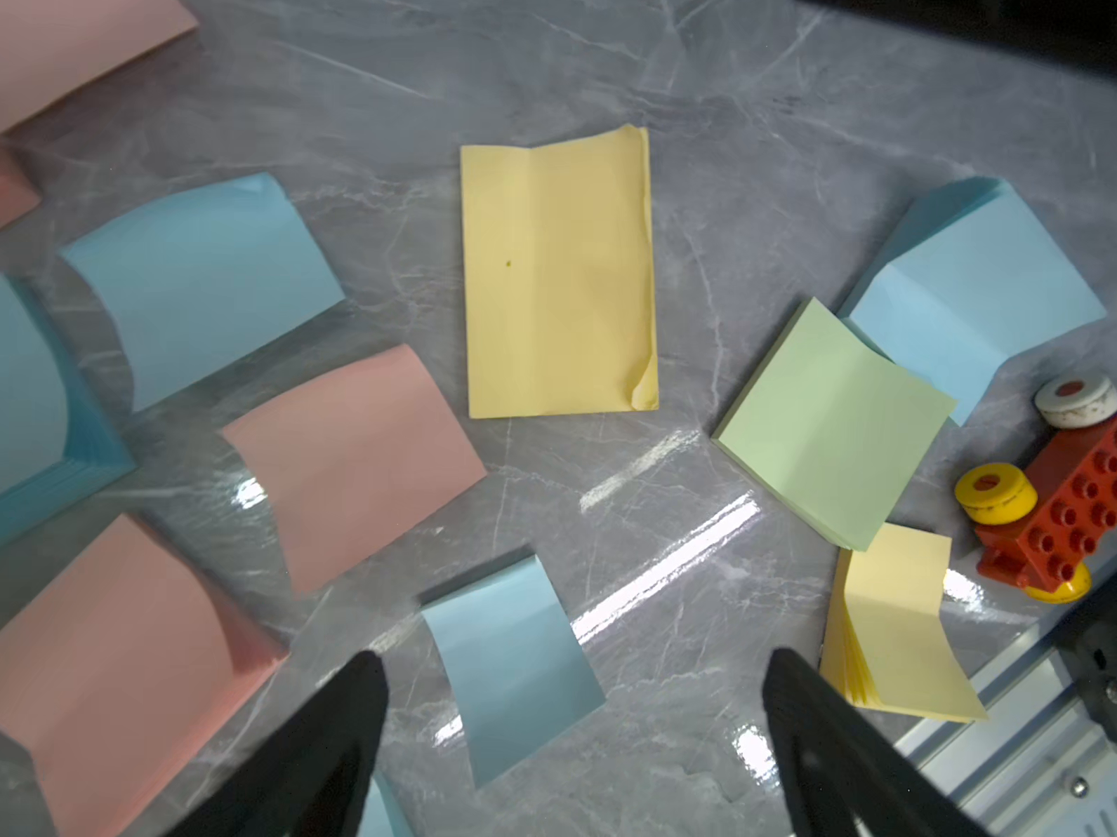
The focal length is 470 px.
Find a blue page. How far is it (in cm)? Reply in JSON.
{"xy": [509, 666], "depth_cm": 18.7}
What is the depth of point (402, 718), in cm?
19.4
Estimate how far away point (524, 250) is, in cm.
19.4
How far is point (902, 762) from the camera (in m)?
0.068
